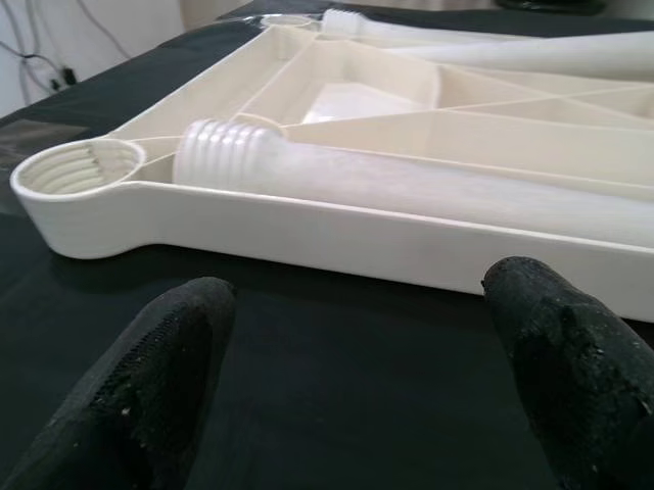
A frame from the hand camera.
- Which is nearer to the camera, would you say: the spot at (378, 439) or the spot at (380, 181)? Tell me briefly.
- The spot at (378, 439) is closer to the camera.
- Tell me if the spot at (407, 239) is beyond 30 cm from the camera. (Y/N)
- N
- depth from camera for the spot at (48, 316)
Report lengths in centimetres. Tell me briefly.
- Maybe 16.6 cm.
- Judge whether the spot at (577, 342) lies more than 5 cm away from the camera. (Y/N)
- Y
- checking depth order, the spot at (302, 316) or the spot at (142, 116) nearer the camera? Tell me briefly.
- The spot at (302, 316), I think.
- What is the Euclidean distance between the spot at (407, 239) and the spot at (378, 439)? Report lengths in centimetres. Tell me briefly.
- approx 7.1 cm
